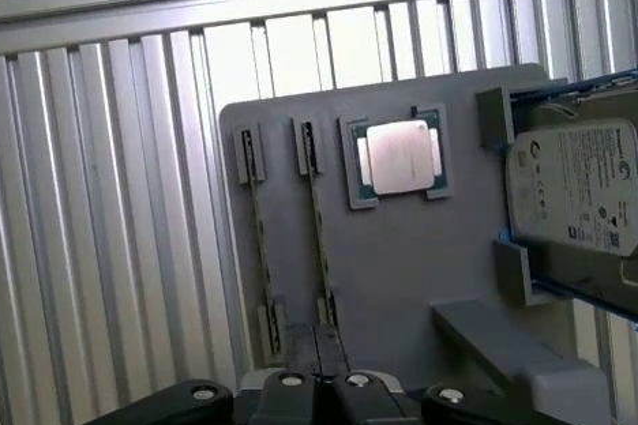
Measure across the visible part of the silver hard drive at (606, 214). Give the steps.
Actual span: about 9.8 cm
Edge pixels: (600, 89), (611, 304)
Span in the image = sqrt((611 - 600)^2 + (304 - 89)^2) = 215 px
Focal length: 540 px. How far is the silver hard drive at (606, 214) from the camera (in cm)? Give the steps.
Distance from the camera = focal length * actual span / span in the image = 540 * 9.8 / 215 = 24.6 cm
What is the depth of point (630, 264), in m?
0.227
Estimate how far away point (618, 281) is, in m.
0.237
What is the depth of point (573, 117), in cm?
25.4
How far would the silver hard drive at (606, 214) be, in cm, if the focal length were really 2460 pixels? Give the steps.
Distance from the camera = focal length * actual span / span in the image = 2460 * 9.8 / 215 = 112.1 cm
